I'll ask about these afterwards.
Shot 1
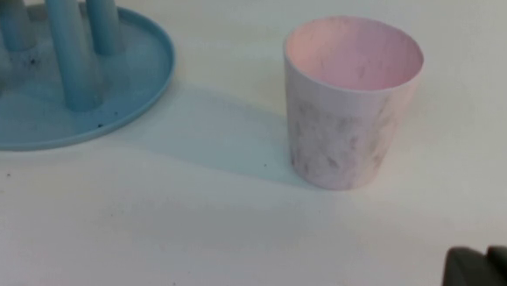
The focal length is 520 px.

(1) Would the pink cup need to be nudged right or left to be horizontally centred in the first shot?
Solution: left
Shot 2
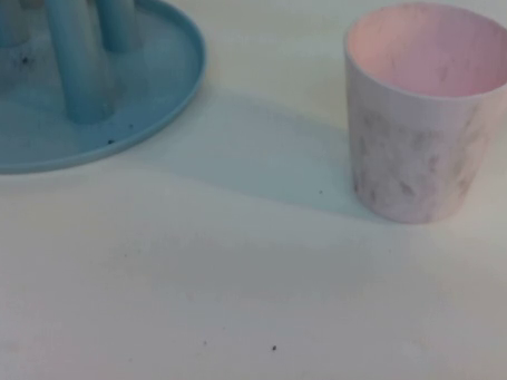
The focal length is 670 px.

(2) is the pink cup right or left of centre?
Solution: right
